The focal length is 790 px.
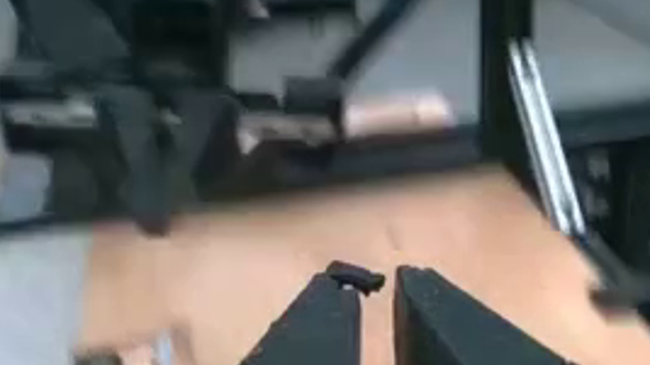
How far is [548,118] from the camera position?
62.8 centimetres

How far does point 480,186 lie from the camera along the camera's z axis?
66.4 centimetres

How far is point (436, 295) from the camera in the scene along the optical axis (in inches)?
3.72

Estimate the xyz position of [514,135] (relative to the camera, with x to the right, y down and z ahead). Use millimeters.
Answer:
(158, -40, 665)

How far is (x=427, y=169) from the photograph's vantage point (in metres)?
0.68

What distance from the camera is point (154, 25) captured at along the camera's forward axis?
397 mm

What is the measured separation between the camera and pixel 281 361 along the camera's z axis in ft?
0.25

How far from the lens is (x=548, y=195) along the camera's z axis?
2.009ft

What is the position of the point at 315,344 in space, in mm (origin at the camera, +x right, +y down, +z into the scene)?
(-1, 16, 80)

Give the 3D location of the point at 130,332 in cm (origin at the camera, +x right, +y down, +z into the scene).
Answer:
(-12.8, 9.8, 51.6)

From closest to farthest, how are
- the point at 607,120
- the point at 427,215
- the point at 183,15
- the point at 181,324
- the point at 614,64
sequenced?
1. the point at 183,15
2. the point at 181,324
3. the point at 427,215
4. the point at 607,120
5. the point at 614,64

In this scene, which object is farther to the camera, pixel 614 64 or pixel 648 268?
pixel 614 64

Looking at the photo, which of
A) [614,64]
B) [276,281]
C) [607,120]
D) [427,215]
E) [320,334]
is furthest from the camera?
[614,64]

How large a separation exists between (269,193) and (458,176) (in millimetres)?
162

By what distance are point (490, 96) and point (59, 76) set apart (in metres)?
0.38

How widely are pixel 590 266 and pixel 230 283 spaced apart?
0.25 metres

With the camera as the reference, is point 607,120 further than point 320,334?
Yes

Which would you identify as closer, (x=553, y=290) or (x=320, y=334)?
(x=320, y=334)

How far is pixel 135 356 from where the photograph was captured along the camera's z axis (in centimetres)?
48.7

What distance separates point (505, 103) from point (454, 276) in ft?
0.59

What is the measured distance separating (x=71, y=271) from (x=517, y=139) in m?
0.37

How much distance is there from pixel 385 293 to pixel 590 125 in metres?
0.29

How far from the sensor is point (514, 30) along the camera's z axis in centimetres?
63.2
